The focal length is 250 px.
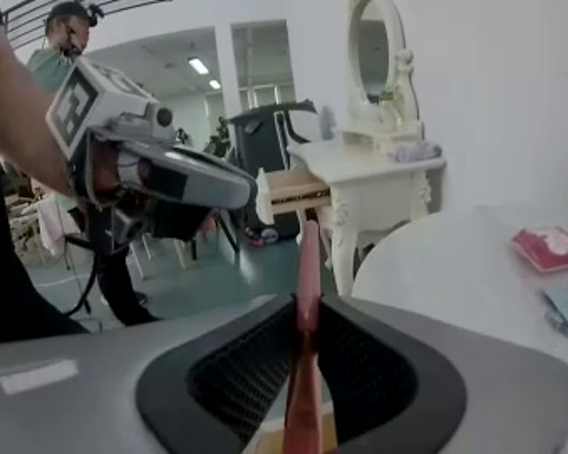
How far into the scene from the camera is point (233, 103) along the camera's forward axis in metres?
3.049

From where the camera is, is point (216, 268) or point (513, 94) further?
point (216, 268)

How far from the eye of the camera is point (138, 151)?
0.177 metres

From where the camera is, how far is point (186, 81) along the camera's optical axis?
4.356 meters

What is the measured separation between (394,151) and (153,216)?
81.4 cm

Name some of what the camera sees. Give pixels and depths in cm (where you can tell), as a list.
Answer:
- thin pink stick (304, 309): 11.6 cm
- red packet (550, 248)

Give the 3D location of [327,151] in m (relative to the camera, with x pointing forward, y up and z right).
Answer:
(1.199, 0.372, 0.214)

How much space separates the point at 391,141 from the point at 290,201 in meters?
0.439

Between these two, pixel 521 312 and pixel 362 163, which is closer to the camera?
pixel 521 312

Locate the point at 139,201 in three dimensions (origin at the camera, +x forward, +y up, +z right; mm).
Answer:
(212, 19, -128)

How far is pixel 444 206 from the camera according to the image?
2.746 ft

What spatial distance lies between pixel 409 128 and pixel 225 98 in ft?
9.283

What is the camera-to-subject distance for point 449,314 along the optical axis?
0.746ft

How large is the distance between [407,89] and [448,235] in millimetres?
758

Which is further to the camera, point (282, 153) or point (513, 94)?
point (282, 153)

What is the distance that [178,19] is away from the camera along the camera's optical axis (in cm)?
255.1

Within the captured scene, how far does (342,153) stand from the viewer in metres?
1.111

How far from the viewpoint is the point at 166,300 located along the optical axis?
5.131ft
